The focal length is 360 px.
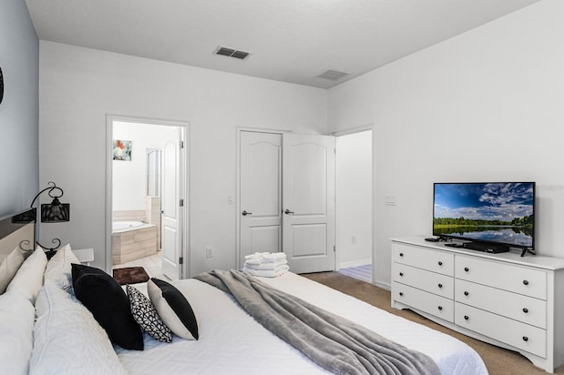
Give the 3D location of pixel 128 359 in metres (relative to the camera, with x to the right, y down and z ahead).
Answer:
(-0.65, 0.73, 1.54)

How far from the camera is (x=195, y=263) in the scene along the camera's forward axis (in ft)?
14.7

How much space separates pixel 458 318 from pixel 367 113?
2.68 meters

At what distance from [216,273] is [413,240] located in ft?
6.53

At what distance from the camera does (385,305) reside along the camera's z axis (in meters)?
3.81

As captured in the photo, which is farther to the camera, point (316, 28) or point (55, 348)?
point (316, 28)

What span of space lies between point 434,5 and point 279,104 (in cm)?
253

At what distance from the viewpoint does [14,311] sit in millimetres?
1229

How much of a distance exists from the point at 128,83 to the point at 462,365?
412 cm

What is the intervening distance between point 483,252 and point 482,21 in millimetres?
2061

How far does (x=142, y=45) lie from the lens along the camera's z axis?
385 cm

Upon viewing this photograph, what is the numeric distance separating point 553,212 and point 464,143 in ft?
3.26

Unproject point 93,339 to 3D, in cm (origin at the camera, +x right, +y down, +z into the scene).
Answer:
(-65, 53, 125)

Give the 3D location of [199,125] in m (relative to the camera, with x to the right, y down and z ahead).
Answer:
(-1.04, -0.79, 4.55)

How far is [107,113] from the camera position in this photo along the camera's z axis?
4029 millimetres

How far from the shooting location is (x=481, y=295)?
287cm

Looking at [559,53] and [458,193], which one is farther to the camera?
[458,193]

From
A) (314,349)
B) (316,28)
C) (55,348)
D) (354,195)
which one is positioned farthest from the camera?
(354,195)

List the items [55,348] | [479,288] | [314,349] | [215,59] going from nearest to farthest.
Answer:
[55,348] < [314,349] < [479,288] < [215,59]

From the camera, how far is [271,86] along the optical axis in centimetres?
507

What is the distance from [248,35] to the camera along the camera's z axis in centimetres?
356

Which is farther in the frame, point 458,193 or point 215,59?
point 215,59

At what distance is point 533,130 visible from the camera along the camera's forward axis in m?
2.96
